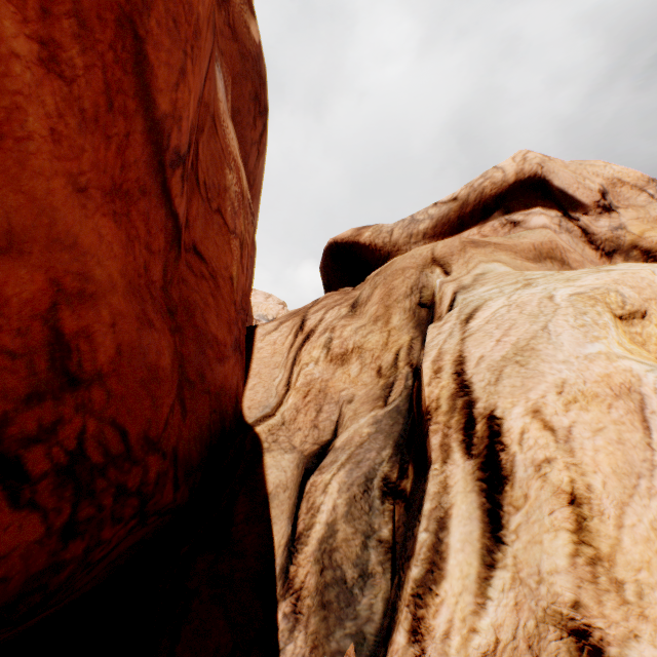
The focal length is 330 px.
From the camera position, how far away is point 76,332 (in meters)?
2.38

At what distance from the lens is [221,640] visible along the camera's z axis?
11.5 feet

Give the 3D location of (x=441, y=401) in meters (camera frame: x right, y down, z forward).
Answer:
(1.11, 0.72, 3.23)

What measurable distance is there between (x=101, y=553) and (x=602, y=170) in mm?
12580

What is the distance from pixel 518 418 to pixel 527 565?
98 cm

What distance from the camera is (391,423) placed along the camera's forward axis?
15.5ft

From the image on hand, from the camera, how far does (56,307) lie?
7.20 ft

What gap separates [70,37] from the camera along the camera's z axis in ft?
5.08

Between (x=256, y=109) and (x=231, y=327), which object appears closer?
(x=231, y=327)

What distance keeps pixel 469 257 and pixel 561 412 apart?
4262 mm

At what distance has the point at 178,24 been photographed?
211cm

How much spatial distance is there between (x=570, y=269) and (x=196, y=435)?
7.43 meters

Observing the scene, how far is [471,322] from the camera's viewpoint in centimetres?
382

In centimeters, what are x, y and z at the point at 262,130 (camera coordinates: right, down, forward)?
(-188, -562, 934)

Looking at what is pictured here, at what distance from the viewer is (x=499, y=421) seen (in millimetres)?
2713

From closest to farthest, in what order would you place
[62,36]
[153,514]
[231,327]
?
[62,36] → [153,514] → [231,327]

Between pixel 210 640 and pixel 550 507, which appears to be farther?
pixel 210 640

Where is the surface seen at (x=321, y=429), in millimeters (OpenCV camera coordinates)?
(-110, 1663, 5402)

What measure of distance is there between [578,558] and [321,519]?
2.65 metres

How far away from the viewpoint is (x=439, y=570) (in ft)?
7.73

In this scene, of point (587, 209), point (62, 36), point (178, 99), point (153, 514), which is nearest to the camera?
point (62, 36)

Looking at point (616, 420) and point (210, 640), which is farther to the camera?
point (210, 640)

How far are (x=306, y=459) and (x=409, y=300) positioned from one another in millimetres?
3337
